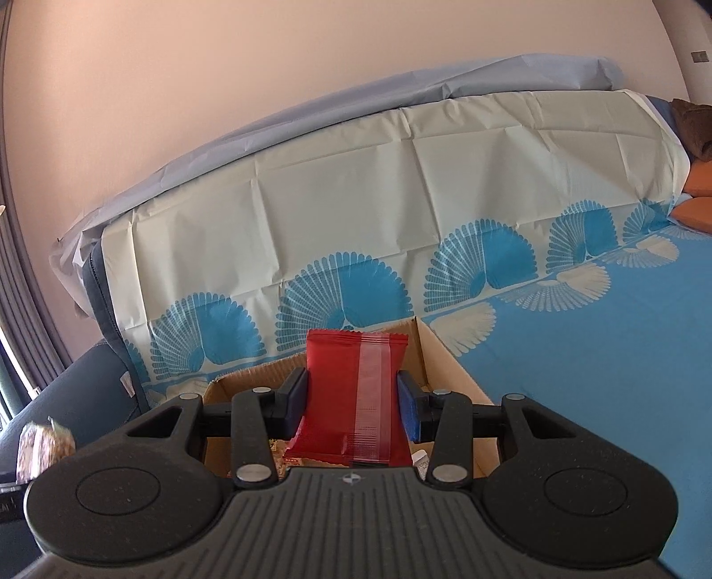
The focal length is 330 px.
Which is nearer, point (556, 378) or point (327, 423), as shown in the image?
point (327, 423)

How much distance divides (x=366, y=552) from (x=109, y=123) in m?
1.054

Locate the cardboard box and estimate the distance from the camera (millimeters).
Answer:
(450, 361), 301 millimeters

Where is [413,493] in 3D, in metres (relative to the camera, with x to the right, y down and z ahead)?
(0.011, 0.035, 0.051)

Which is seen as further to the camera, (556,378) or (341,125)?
(341,125)

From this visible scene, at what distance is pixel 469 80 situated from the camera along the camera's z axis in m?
0.619

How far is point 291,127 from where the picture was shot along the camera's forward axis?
0.606 metres

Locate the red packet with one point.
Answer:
(352,401)

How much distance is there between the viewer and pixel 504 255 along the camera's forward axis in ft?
2.084

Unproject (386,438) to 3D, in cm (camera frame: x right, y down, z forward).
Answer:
(1.3, 5.1, 11.4)

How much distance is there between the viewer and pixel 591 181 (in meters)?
0.615

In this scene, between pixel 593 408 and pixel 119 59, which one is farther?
pixel 119 59

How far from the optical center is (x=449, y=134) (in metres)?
0.608

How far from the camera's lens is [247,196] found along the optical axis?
1.987ft

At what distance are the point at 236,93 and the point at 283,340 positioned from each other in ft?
2.008

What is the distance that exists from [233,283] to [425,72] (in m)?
0.675

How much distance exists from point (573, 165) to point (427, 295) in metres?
0.487

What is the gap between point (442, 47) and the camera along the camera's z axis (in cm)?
67.0

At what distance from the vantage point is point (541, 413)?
76 mm
